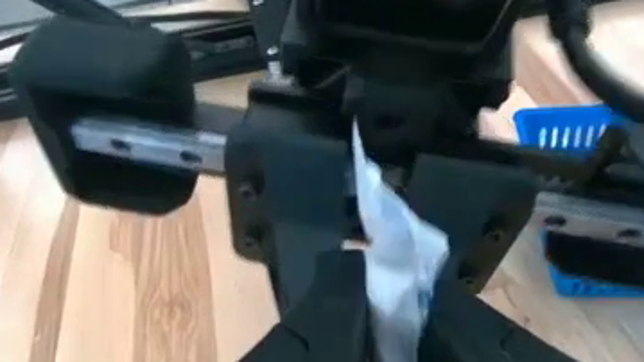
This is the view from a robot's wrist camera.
- is the spot at (207, 221) nearer to camera compared to the spot at (578, 323)
True or false?
- false
- Say which is nearer to the lens: the spot at (42, 94) or the crumpled white strip at (388, 260).
- the crumpled white strip at (388, 260)
- Please estimate how far the crumpled white strip at (388, 260) lies from the spot at (207, 221). A rough figure will do.
- 314 mm
- Tell me the distance from the camera to the spot at (580, 206). A rough figure will do.
- 142 mm
